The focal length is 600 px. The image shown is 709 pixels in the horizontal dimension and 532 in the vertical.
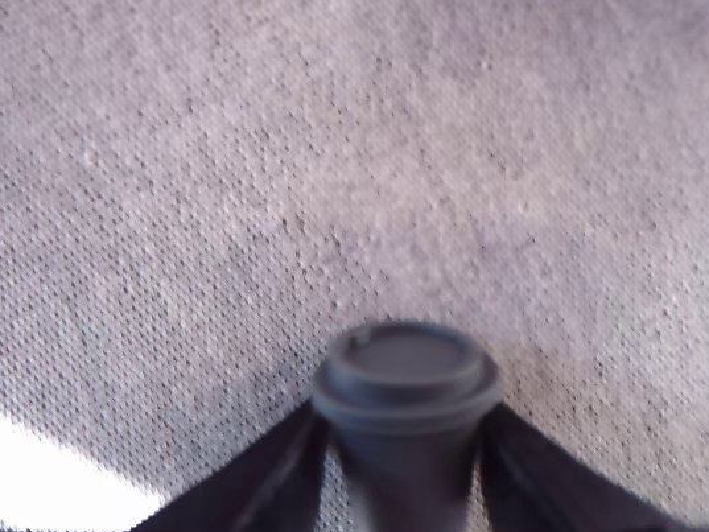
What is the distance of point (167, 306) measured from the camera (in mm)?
141

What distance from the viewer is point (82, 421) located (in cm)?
14.1

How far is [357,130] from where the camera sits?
143mm

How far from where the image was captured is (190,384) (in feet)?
0.47

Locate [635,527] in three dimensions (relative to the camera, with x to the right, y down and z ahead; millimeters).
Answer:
(36, 34, 75)

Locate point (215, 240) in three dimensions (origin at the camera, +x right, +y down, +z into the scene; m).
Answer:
(-0.032, -0.006, 0.141)

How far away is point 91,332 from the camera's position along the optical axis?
0.14 m

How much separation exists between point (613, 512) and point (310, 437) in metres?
0.06

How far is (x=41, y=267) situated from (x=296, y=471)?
0.08 metres

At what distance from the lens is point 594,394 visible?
0.494 feet

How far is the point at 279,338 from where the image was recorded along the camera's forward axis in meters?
0.14

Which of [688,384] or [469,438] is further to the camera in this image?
[688,384]

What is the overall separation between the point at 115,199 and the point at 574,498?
0.11m

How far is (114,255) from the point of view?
140 mm

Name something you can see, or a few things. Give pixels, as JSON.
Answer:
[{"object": "grey coffee capsule", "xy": [407, 433]}]

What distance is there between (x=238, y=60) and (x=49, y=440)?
0.10 metres
